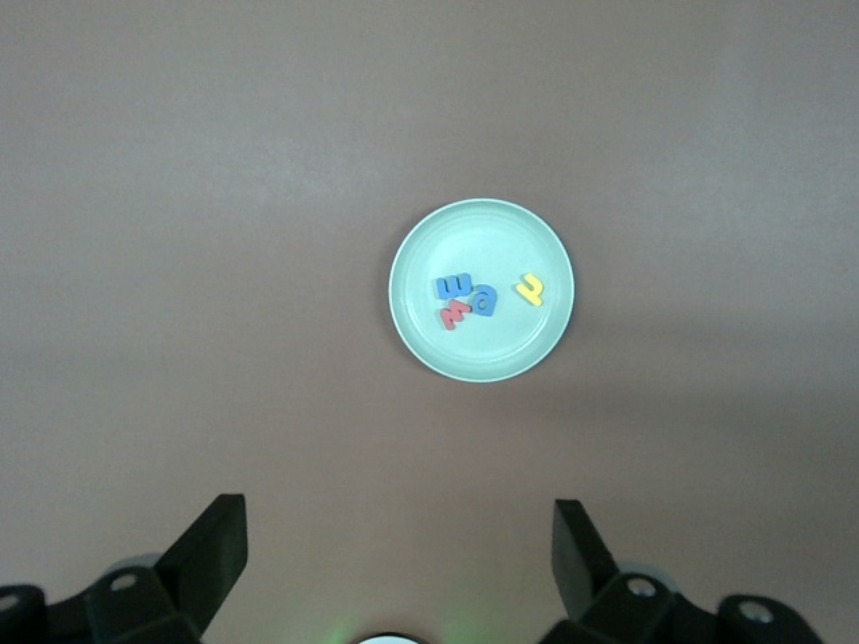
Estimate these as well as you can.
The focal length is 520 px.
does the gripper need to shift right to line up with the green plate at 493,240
yes
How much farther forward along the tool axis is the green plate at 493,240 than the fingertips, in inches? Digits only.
16.6
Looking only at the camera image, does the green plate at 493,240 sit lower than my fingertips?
no
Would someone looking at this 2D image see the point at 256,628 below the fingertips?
yes
